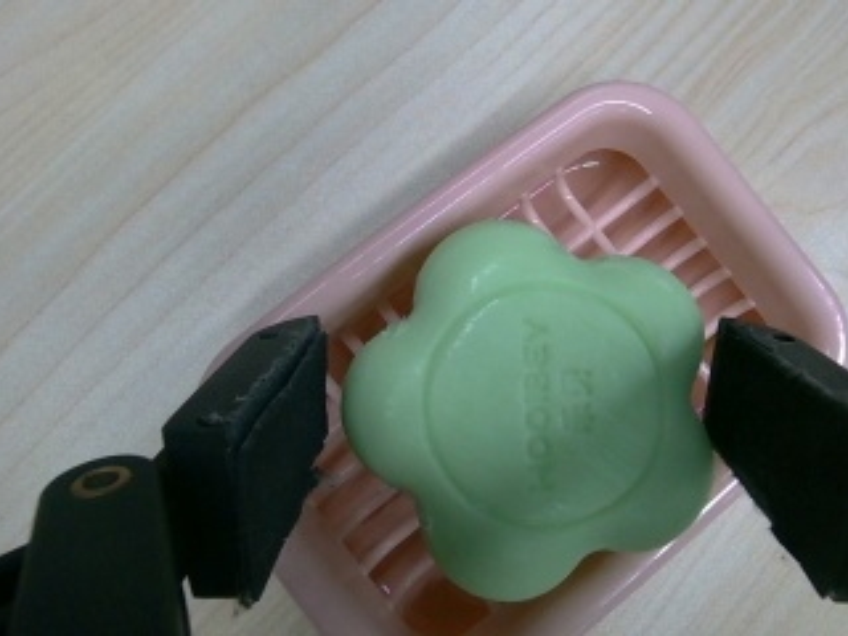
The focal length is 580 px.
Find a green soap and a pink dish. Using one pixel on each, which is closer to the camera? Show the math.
Green soap: at (518, 417), depth ≈ 9.5 cm
Pink dish: at (613, 173), depth ≈ 13.7 cm
Compare the depths: 9.5 < 13.7
Closer: green soap
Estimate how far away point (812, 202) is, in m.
0.16
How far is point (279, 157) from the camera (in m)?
0.15
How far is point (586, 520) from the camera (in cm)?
9.6
